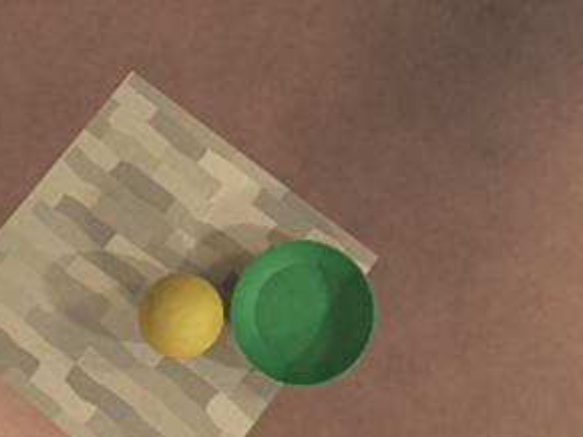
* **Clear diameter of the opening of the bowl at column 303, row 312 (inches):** 4
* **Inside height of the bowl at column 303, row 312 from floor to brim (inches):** 1
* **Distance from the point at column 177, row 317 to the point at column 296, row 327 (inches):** 4
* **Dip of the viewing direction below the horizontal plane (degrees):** 82
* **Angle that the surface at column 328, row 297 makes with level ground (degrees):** 0
